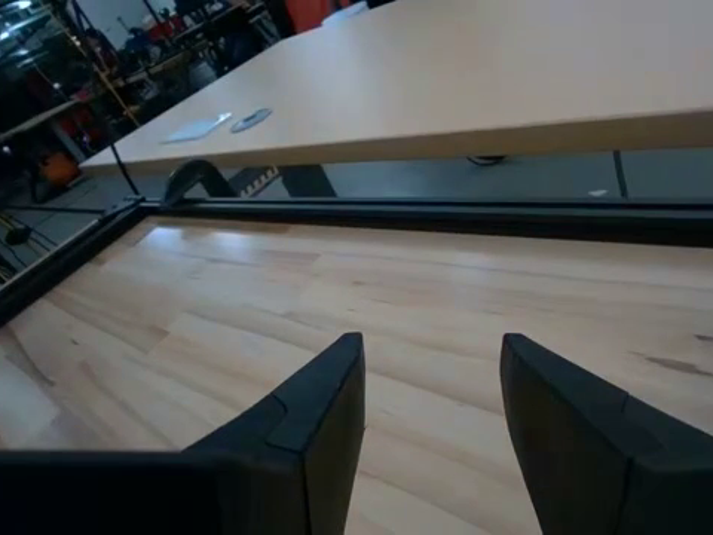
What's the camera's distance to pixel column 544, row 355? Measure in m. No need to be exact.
It's about 0.09m away.
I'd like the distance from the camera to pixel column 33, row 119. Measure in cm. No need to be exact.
417cm from the camera.
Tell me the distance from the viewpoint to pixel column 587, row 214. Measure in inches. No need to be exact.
Pixel column 587, row 214 sits about 12in away.
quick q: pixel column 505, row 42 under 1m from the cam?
yes
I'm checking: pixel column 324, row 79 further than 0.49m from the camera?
yes
